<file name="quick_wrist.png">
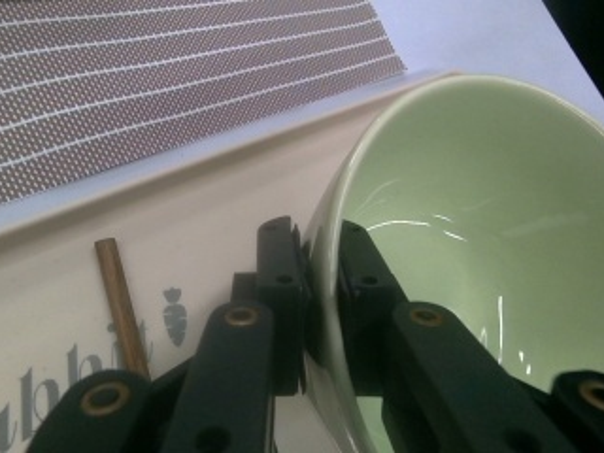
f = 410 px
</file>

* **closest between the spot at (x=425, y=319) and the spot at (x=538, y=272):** The spot at (x=425, y=319)
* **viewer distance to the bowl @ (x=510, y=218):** 16.5 cm
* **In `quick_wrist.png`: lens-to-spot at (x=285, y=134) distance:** 18.3 cm
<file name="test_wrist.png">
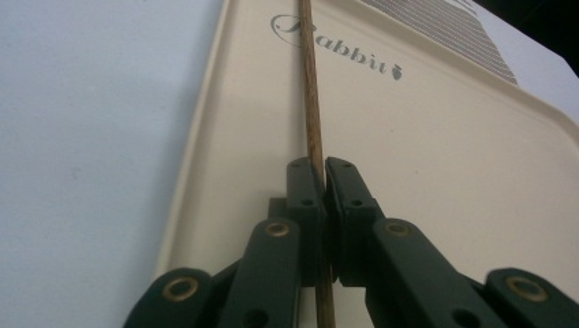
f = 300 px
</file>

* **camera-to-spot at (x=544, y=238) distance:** 19.1 cm
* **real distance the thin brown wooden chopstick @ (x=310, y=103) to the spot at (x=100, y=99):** 8.8 cm
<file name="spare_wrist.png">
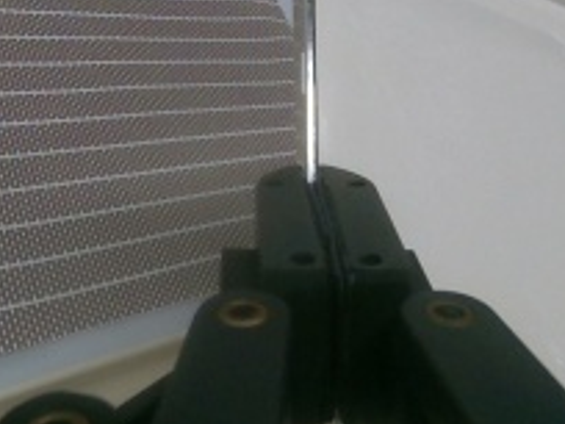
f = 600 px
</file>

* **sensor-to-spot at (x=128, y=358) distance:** 17.7 cm
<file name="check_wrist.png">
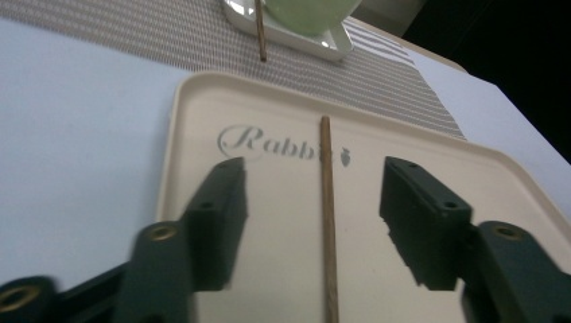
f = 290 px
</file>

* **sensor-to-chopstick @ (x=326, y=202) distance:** 18.3 cm
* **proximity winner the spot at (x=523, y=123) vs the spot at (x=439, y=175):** The spot at (x=439, y=175)
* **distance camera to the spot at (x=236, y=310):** 12.3 cm
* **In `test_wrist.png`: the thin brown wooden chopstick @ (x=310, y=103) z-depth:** 14.4 cm
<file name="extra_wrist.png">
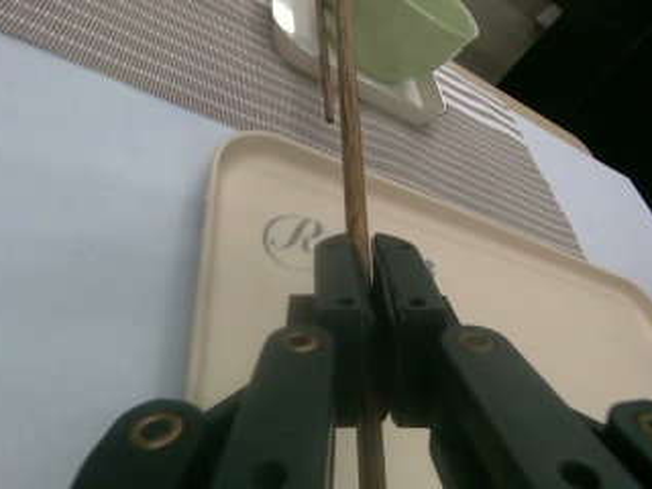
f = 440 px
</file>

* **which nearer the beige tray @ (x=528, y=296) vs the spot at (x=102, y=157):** The spot at (x=102, y=157)
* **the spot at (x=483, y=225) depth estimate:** 28.3 cm
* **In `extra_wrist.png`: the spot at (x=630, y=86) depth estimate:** 130.8 cm
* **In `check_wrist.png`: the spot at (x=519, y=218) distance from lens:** 27.9 cm
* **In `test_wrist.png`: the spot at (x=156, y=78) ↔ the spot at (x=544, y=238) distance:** 24.6 cm
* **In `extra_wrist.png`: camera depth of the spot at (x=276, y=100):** 25.7 cm
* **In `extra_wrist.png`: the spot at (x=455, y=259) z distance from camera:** 26.0 cm
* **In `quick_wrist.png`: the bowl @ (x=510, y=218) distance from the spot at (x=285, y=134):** 9.7 cm
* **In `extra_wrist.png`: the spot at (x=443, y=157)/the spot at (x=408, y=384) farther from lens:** The spot at (x=443, y=157)
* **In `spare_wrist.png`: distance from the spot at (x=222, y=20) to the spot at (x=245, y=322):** 24.2 cm
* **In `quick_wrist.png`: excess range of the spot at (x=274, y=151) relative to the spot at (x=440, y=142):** 3.7 cm
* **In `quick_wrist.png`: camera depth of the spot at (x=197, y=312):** 14.6 cm
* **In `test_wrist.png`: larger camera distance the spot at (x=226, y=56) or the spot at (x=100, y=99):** The spot at (x=226, y=56)
